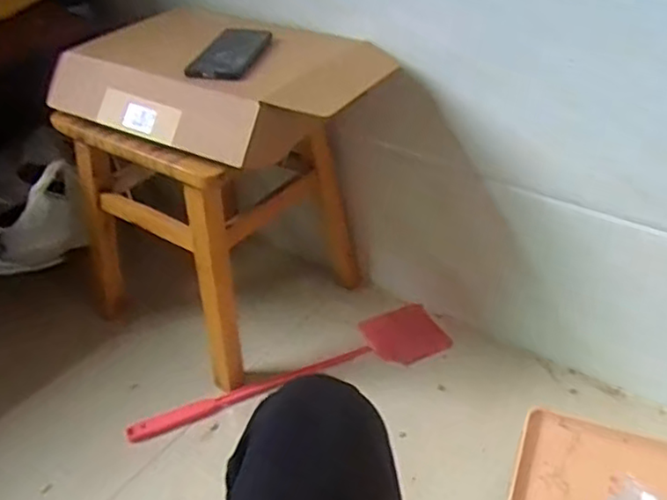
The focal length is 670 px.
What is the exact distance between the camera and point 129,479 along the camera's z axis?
3.136 ft

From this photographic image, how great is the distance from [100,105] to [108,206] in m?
0.184

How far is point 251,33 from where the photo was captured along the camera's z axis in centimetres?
99.2

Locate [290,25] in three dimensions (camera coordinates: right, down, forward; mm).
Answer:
(-64, -340, 1014)

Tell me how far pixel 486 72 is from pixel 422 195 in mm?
365

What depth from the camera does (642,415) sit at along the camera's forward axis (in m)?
0.982

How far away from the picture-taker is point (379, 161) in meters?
1.194

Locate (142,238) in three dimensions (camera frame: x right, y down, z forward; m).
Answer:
(-0.328, -0.020, 1.158)

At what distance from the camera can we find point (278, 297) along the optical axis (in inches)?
47.82

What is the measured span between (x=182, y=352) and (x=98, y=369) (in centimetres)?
13.8

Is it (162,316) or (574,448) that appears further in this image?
(162,316)

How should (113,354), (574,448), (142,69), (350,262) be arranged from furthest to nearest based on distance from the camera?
(350,262)
(113,354)
(142,69)
(574,448)

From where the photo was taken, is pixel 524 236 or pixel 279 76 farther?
pixel 524 236

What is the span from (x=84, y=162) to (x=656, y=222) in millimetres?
828

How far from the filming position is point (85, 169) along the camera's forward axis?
103.8cm

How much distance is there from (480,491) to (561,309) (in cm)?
31.5

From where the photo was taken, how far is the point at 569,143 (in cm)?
89.6

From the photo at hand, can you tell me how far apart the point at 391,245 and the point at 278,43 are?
45.7 cm

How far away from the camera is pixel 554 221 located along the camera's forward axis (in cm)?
96.2

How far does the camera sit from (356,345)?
1.137 metres

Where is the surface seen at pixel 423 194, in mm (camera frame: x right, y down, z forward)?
(167, -103, 1240)

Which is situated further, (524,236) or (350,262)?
(350,262)

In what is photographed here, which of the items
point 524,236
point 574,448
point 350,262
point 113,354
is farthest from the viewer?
point 350,262
